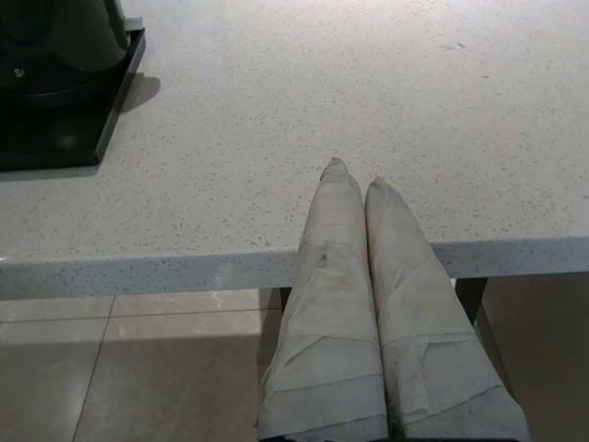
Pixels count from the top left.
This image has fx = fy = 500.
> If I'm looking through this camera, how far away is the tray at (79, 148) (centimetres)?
41.5 centimetres.
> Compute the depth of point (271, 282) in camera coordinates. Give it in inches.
13.8 inches.
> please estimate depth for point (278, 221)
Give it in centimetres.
34.9 centimetres.
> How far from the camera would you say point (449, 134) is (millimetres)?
413 millimetres.
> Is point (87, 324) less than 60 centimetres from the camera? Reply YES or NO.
NO.
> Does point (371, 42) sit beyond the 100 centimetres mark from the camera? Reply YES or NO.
NO.
